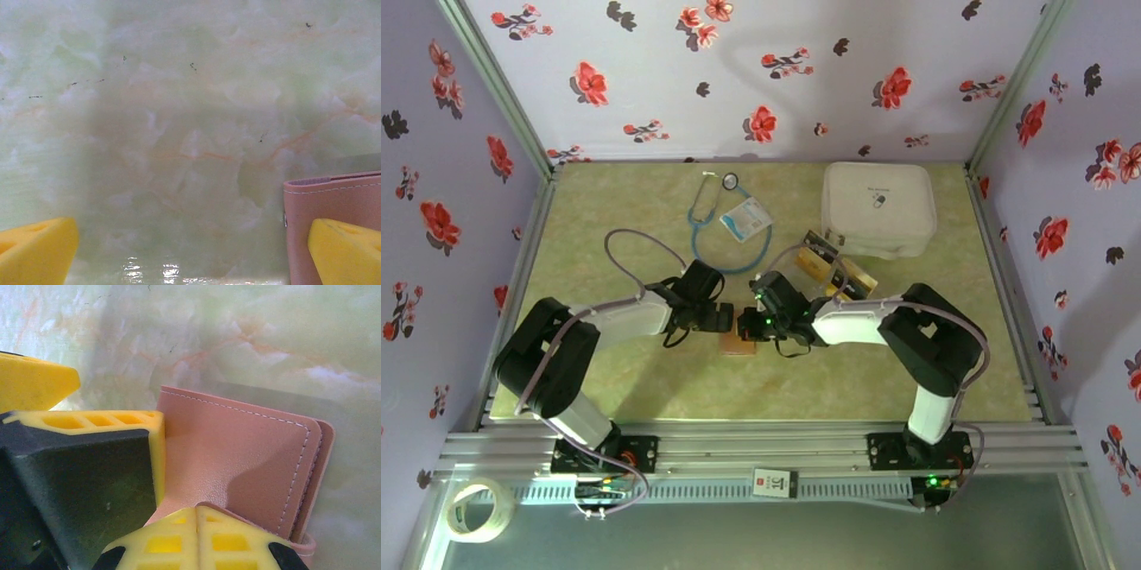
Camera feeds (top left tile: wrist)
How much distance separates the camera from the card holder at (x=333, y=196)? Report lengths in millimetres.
91 millimetres
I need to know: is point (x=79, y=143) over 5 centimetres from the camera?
yes
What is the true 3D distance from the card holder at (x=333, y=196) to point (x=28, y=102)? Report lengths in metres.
0.130 metres
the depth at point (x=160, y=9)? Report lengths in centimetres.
9.8 centimetres
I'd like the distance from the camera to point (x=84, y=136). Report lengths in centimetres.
9.8 centimetres
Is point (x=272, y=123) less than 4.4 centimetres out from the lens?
no
